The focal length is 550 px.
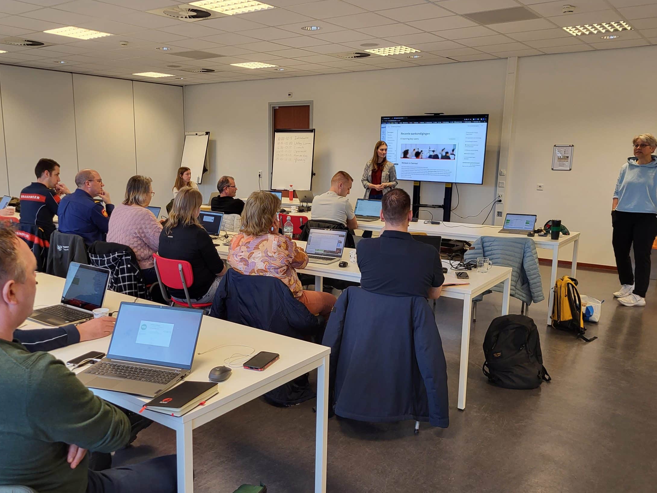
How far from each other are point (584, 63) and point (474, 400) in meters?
5.78

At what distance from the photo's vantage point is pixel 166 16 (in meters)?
5.61

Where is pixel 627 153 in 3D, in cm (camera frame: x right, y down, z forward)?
(385, -120, 724)

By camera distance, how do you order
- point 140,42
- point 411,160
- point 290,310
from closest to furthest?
point 290,310 < point 140,42 < point 411,160

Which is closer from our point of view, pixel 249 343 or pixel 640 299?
pixel 249 343

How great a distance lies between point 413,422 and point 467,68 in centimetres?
651

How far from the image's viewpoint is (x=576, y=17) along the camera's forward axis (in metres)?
5.54

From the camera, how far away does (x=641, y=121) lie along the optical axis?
7097 mm

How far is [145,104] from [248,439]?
9.72 metres

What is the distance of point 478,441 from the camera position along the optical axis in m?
2.92

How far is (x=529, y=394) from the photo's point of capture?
353 cm

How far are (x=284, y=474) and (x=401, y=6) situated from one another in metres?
4.29

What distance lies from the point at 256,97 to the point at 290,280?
822 centimetres

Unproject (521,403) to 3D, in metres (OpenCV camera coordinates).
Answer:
(1.19, 0.97, 3.41)

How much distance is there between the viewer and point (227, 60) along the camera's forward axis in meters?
8.37

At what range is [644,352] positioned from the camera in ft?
14.1

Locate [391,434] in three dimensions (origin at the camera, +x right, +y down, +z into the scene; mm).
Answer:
(342, 1023, 2970)

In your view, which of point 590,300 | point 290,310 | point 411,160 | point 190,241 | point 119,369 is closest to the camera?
point 119,369

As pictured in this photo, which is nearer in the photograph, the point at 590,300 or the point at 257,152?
the point at 590,300

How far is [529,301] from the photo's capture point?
4.58 meters

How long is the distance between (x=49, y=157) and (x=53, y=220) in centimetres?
489

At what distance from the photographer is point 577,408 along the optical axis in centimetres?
334

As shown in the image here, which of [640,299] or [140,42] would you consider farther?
[140,42]
